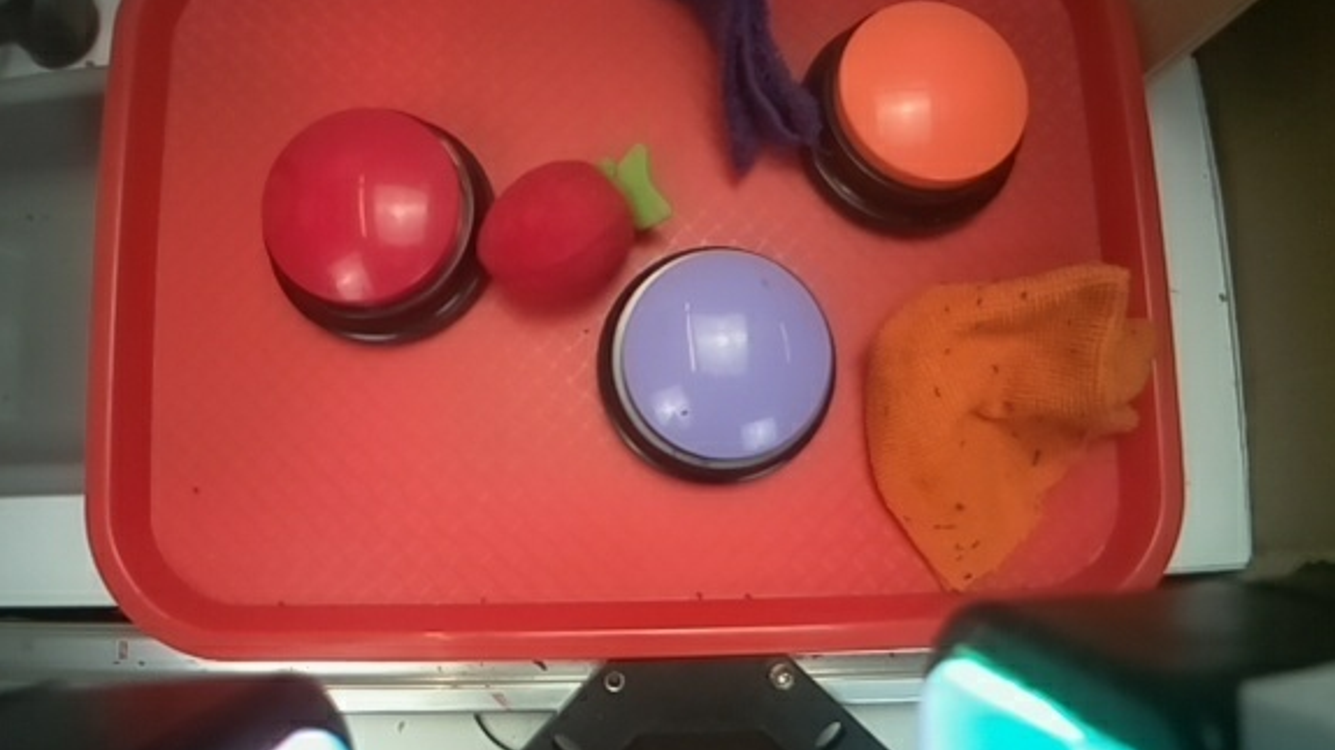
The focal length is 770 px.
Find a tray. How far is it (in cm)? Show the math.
Location: (305, 493)
Opposite edges: (98, 271), (1164, 271)
Span in pixels = 1164 − 98 = 1066 px
Physical span ≈ 42.8 cm
Depth = focal length × physical span ÷ span in pixels = 770 × 42.8 ÷ 1066 = 30.9 cm
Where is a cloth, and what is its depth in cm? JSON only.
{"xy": [992, 377], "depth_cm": 26.5}
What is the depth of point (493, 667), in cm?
29.8
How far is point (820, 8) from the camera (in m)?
0.32
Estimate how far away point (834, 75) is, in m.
0.28
